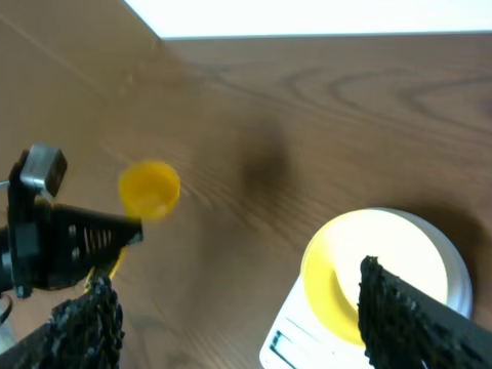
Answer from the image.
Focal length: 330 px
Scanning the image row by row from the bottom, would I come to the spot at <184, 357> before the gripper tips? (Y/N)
Y.

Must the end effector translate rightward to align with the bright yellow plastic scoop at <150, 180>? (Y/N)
N.

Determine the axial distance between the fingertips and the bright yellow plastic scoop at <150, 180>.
~26.3 cm.

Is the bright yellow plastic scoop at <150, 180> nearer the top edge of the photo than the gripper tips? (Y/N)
Y.

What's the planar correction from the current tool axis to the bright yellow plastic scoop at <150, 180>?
Left 8.7 cm, down 8.0 cm.

